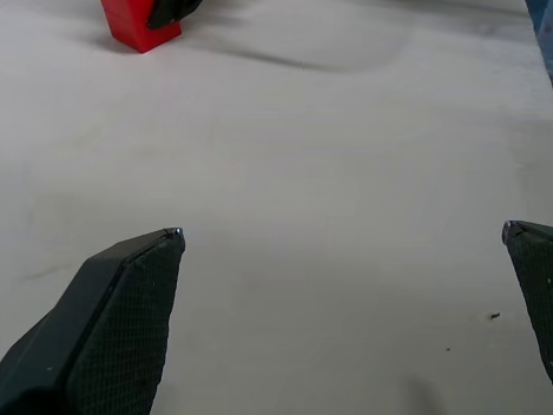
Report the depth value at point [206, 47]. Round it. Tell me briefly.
Around 27 cm.
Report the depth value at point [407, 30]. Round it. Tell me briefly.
Around 28 cm.
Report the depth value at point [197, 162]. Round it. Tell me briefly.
Around 21 cm.
